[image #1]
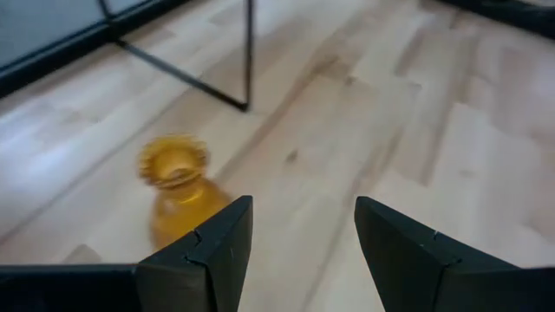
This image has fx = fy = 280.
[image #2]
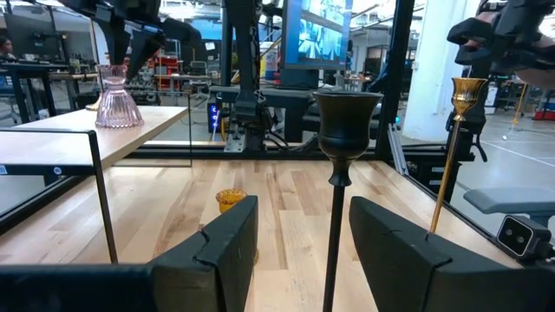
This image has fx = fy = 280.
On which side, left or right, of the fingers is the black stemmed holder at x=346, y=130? Right
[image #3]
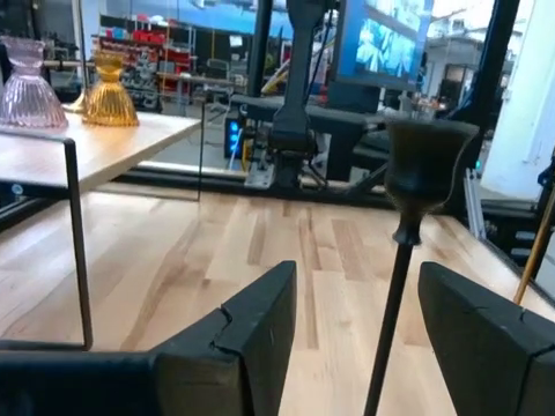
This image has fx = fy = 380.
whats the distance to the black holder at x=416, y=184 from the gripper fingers 41 millimetres
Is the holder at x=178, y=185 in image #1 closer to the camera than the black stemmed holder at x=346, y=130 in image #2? No
